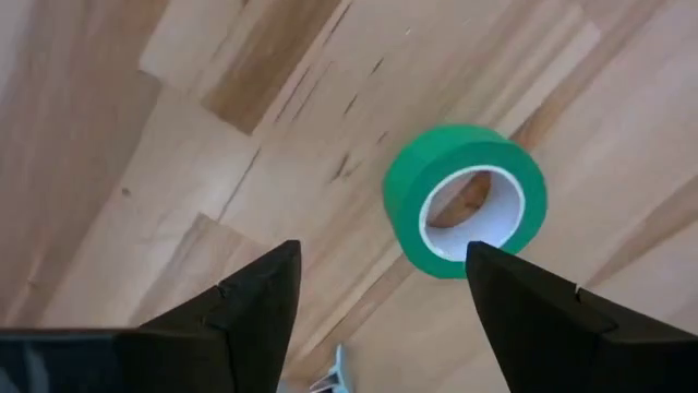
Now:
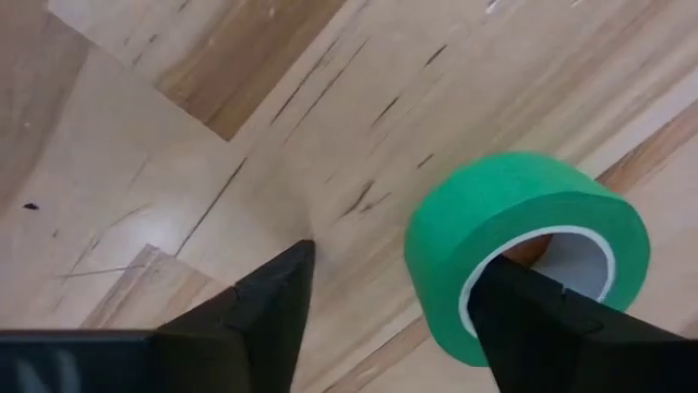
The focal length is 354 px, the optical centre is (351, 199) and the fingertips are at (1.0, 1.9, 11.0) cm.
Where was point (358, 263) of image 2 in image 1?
[346, 217]
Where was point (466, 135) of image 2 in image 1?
[408, 116]
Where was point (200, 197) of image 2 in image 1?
[233, 176]
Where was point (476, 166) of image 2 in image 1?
[417, 136]
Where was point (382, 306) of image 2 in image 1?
[370, 248]
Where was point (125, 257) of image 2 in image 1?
[186, 223]
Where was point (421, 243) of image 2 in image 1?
[390, 195]
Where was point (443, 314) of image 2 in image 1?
[410, 238]
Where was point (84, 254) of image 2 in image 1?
[159, 224]
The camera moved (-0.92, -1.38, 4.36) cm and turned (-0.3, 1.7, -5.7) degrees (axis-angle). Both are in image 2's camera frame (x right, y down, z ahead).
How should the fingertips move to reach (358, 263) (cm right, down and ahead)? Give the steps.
In image 1: (346, 217)
Lens distortion: small
With the camera's turn undone = (346, 217) rotated by (0.3, -1.7, 5.7) degrees = (334, 214)
Shift in y = 214 - 263 = -49 px
Pixels from centre = 214 - 199 = 15 px
Depth = (focal length * move down - pixels from centre * move ahead) / shift = (354 * (-1.38) - 15 * 4.36) / (-49) = (-488.52 - 65.4) / (-49) = -553.92 / (-49) = 11.3 cm
Right of the camera = (x - centre x) * depth / focal length = (358 - 351) * 11.3 / 354 = 0.2 cm
Down from the camera = (y - centre y) * depth / focal length = (263 - 199) * 11.3 / 354 = 2.0 cm
From the fingertips = (right, down, depth) - fingertips = (0.2, 2.0, 11.3) - (1.0, 1.9, 11.0) = (-0.8, 0.1, 0.3) cm
Between the fingers? yes
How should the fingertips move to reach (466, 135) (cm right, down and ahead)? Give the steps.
In image 1: (408, 116)
Lens distortion: small
With the camera's turn undone = (408, 116) rotated by (0.3, -1.7, 5.7) degrees = (405, 120)
Shift in x = 405 - 466 = -61 px
Pixels from centre = 405 - 351 = 54 px
Depth = (focal length * move right - pixels from centre * move ahead) / shift = (354 * (-0.92) - 54 * 4.36) / (-61) = (-325.68 - 235.44) / (-61) = -561.12 / (-61) = 9.2 cm
Right of the camera = (x - centre x) * depth / focal length = (466 - 351) * 9.2 / 354 = 3.0 cm
Down from the camera = (y - centre y) * depth / focal length = (135 - 199) * 9.2 / 354 = -1.7 cm
From the fingertips = (right, down, depth) - fingertips = (3.0, -1.7, 9.2) - (1.0, 1.9, 11.0) = (2.0, -3.6, -1.8) cm
Between the fingers? no
